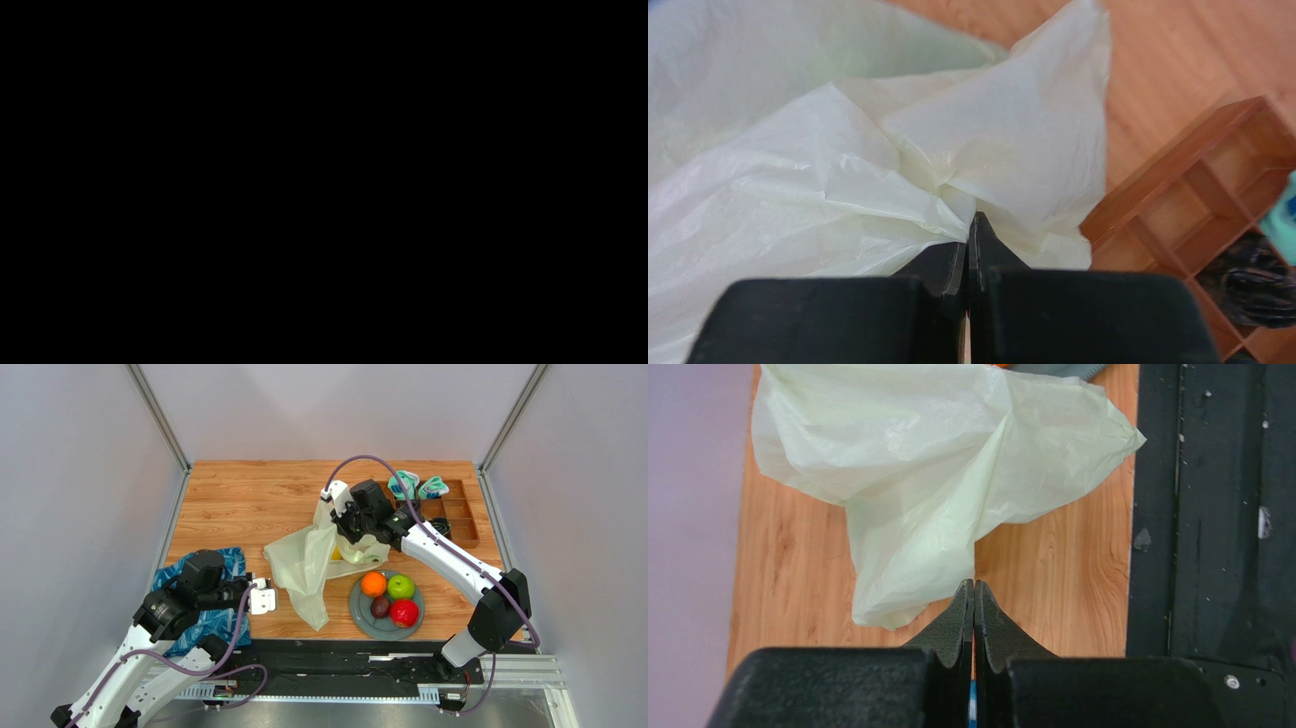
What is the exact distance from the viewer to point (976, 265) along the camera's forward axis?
3.32 inches

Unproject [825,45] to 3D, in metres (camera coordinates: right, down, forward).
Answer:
(-0.144, -0.137, 0.329)

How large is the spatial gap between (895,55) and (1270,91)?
0.427m

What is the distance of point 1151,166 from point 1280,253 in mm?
138

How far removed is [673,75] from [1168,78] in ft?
1.682

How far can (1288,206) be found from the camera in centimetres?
32.1

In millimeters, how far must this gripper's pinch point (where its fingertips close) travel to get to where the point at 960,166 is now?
24

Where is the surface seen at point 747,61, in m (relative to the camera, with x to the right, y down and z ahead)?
(-0.219, -0.119, 0.322)

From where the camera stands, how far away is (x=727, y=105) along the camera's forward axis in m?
0.321

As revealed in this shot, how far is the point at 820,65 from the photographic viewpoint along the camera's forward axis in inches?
12.93

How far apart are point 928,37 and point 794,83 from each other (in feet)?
0.472

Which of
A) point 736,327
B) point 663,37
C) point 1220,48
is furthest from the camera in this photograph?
point 1220,48

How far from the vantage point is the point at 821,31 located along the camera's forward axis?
32.8 centimetres

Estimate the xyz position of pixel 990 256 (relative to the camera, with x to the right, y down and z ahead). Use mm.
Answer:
(6, 21, 92)

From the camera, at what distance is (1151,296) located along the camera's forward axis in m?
0.032

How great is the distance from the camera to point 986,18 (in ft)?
1.149

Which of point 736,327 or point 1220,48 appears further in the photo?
point 1220,48

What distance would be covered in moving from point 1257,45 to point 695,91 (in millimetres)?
608

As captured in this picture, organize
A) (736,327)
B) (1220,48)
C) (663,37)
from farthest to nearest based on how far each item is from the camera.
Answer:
(1220,48), (663,37), (736,327)

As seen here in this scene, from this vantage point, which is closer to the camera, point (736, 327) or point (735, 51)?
point (736, 327)

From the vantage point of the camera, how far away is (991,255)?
9.3 cm

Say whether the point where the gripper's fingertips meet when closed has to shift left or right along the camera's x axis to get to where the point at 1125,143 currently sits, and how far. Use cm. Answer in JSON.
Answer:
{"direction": "right", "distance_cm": 17.5}

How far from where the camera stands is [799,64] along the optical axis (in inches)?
12.85

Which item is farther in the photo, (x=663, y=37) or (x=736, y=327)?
(x=663, y=37)

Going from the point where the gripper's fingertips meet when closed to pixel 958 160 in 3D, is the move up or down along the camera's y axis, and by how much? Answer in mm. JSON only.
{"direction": "up", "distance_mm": 27}

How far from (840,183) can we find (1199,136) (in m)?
0.365

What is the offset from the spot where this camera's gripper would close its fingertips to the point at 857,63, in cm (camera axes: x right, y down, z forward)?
(-11.2, -13.8, 18.3)
